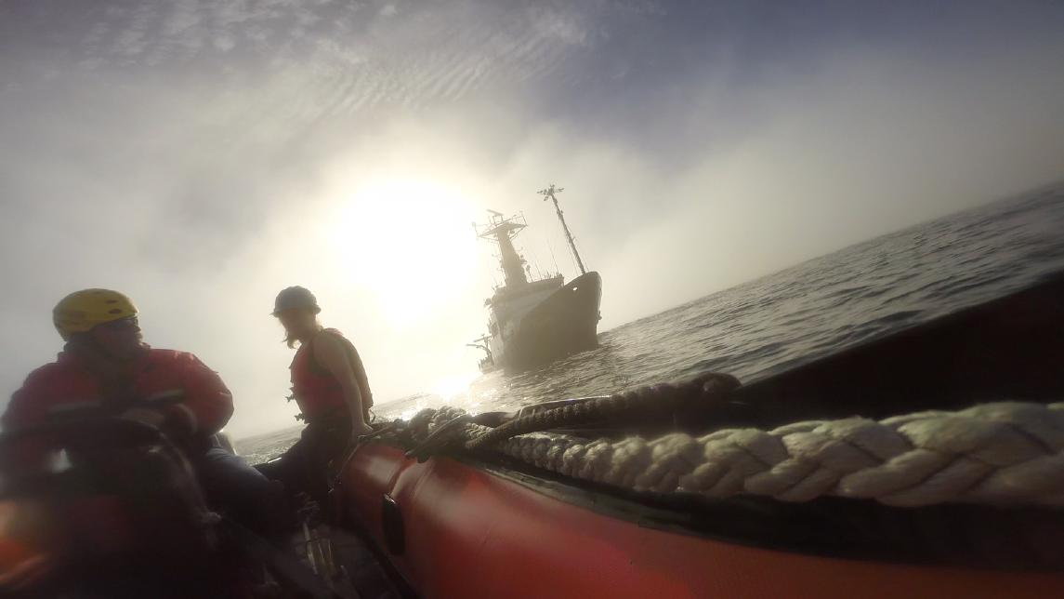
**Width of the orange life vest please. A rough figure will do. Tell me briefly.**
Best guess: 0.4 m.

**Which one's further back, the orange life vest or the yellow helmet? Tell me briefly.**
The farther one is the orange life vest.

